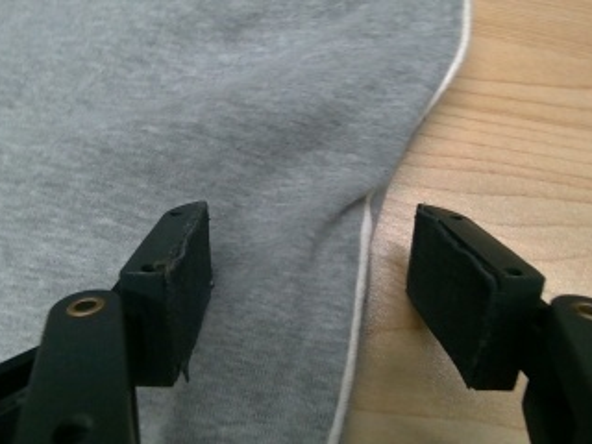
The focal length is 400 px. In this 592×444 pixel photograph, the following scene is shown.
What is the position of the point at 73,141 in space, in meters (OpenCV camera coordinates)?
(-0.055, -0.020, 0.097)

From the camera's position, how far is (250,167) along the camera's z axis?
10.2 cm

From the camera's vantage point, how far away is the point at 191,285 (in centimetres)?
7.7

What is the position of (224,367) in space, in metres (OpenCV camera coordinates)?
(-0.015, 0.031, 0.085)

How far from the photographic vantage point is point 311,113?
0.354 feet

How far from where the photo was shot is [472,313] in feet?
0.234

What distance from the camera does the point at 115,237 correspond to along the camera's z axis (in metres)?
0.093

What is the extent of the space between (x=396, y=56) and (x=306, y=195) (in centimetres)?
5.5

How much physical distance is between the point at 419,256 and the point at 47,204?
0.087m

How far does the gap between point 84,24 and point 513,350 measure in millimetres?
158

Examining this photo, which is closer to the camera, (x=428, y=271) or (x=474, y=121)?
(x=428, y=271)

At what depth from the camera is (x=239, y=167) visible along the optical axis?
102mm

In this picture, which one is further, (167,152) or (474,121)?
(474,121)

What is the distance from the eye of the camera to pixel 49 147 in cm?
9.6

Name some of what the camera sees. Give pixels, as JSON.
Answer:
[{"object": "white cord", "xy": [361, 278]}]

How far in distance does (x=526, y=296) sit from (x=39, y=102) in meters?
0.131

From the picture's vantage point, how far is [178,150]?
0.100 m
